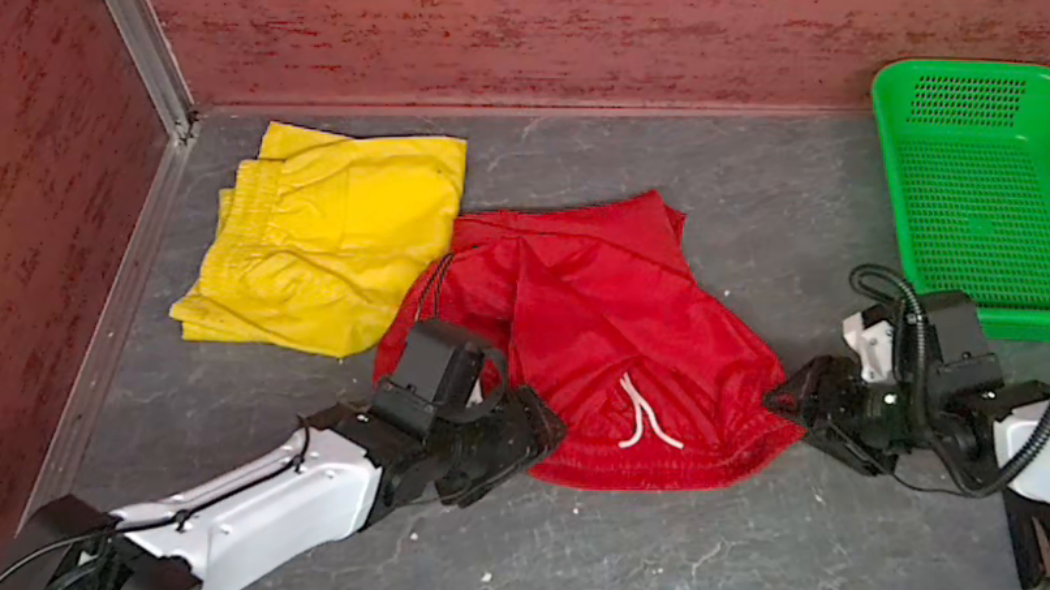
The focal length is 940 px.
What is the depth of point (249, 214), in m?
1.085
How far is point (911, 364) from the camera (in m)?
0.760
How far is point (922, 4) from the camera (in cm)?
113.4
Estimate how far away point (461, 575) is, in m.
0.860
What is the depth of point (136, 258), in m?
1.147
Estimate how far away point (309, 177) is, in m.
1.104
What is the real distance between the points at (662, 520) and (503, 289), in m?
0.276
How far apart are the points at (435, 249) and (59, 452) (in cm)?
44.2
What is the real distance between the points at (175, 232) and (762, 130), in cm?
75.0
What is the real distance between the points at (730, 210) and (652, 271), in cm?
18.0
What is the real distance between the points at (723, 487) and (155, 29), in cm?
86.4
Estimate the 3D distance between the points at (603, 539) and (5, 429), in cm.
58.6
